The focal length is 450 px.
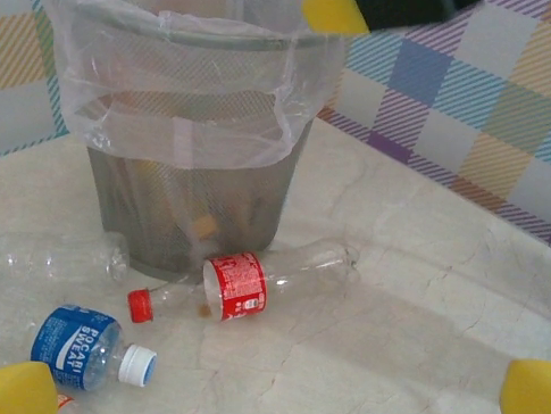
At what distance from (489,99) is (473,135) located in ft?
0.211

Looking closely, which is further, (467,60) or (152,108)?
(467,60)

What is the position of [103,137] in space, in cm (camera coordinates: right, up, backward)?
(-13.1, 5.3, -34.1)

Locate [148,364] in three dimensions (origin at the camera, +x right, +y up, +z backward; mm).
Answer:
(-105, -129, -363)

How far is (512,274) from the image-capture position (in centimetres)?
58.4

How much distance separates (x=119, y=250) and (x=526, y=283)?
1.647ft

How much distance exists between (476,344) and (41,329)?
1.424ft

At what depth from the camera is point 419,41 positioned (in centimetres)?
72.2

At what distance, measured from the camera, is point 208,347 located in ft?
1.410

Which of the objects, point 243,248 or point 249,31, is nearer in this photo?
point 249,31

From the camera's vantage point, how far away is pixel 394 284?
1.751 ft

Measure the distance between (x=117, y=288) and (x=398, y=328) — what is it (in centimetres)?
30.5

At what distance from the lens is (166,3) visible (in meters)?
0.496

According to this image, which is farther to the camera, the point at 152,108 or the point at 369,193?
the point at 369,193

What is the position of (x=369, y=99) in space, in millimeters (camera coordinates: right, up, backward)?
(173, 197, -823)

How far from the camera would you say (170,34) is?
0.945ft

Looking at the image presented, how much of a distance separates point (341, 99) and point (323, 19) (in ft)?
2.194

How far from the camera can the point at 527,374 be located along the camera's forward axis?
0.085 meters

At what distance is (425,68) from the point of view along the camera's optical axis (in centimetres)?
73.4

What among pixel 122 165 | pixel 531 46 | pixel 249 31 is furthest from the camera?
pixel 531 46

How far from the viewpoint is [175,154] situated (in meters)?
0.353

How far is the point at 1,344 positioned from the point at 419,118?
684 millimetres

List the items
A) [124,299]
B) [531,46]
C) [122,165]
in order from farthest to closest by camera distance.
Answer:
1. [531,46]
2. [124,299]
3. [122,165]
